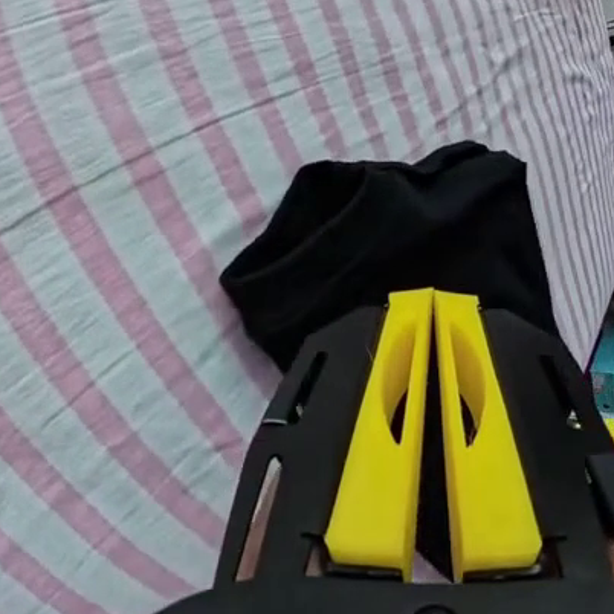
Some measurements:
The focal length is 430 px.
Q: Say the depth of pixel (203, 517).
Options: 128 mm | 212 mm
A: 212 mm
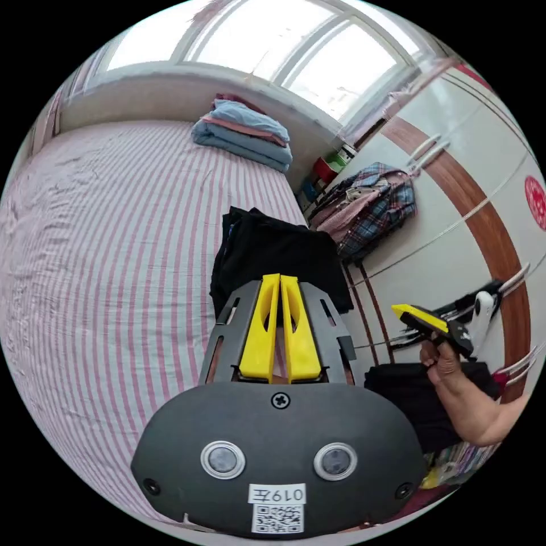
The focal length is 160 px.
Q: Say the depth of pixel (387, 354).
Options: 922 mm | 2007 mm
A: 922 mm
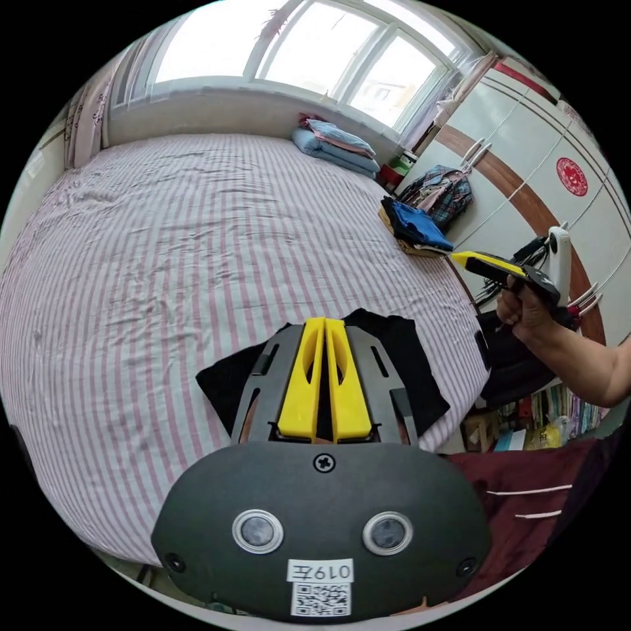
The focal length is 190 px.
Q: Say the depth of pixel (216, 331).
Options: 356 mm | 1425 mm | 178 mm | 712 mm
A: 356 mm
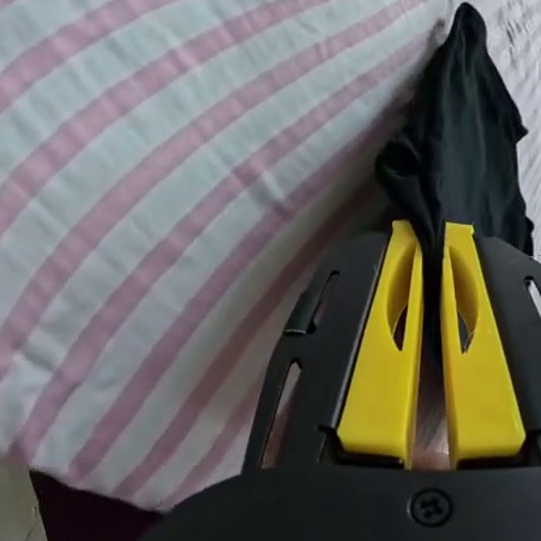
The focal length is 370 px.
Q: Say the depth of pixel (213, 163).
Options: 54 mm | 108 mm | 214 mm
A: 214 mm
